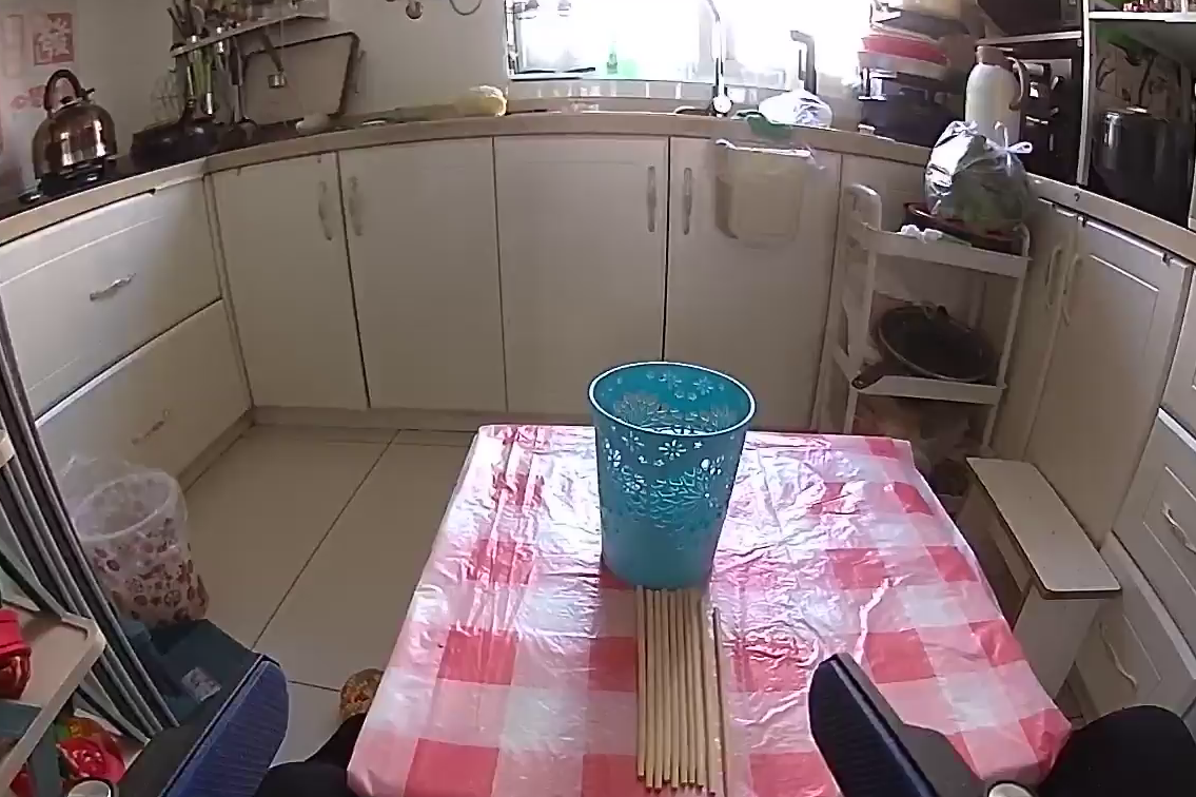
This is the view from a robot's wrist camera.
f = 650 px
The estimated width of the turquoise basket is 11.4 centimeters.
At its longest, the turquoise basket measures roughly 20.5 centimeters.
In camera coordinates, the turquoise basket has a depth of 52.8 centimeters.
